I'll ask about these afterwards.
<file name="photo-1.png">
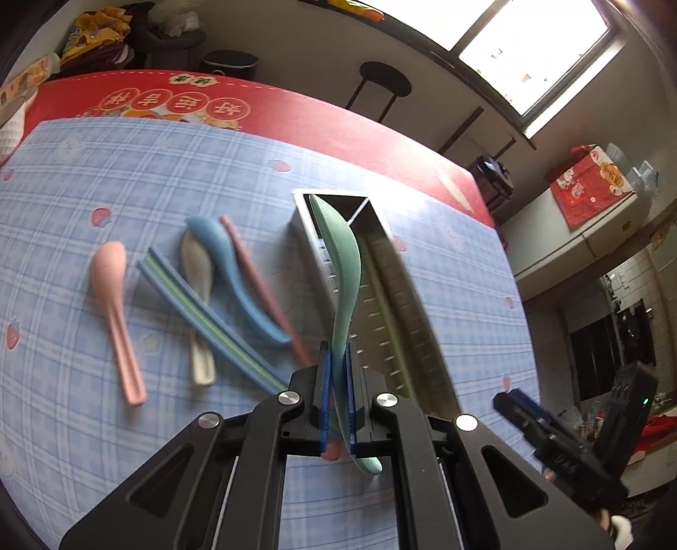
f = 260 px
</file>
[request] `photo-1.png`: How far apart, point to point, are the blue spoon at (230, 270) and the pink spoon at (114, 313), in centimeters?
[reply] 10.8 centimeters
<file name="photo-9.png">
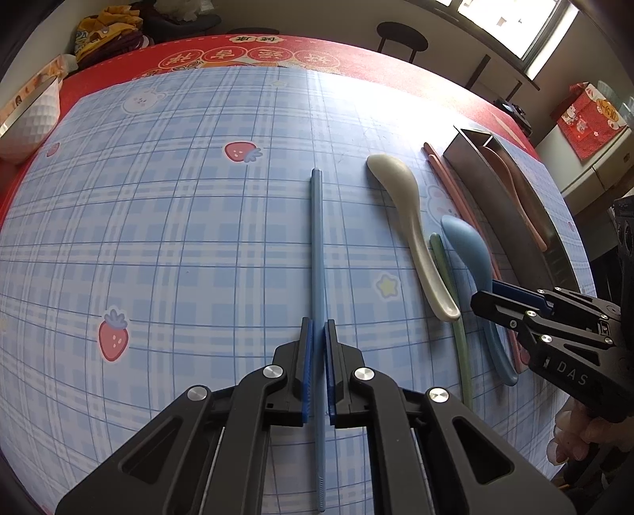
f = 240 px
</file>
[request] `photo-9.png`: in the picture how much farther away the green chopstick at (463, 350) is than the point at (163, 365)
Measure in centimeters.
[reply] 3.4 centimeters
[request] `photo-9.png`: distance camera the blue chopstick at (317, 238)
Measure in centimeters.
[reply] 15.2 centimeters
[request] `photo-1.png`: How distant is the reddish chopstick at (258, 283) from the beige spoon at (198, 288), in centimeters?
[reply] 5.1 centimeters
